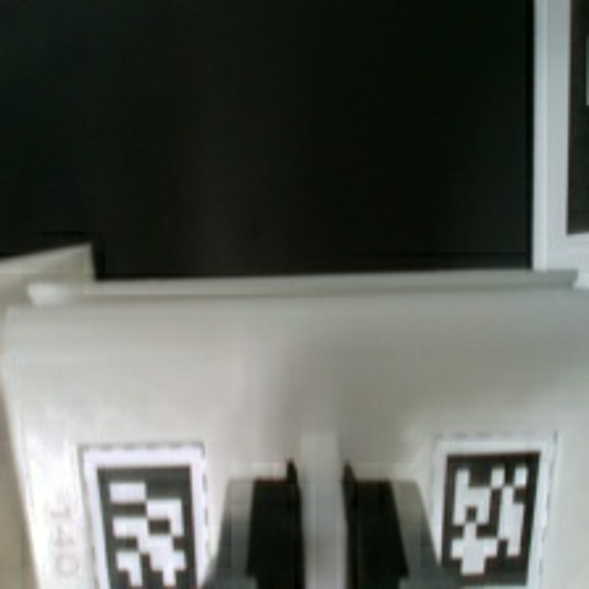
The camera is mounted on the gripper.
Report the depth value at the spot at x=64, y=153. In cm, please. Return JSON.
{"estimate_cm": 15}
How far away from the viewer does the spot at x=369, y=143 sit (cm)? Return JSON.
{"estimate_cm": 15}
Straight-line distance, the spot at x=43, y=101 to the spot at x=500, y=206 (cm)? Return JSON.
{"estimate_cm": 16}
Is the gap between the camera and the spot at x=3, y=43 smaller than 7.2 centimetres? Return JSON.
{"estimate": false}
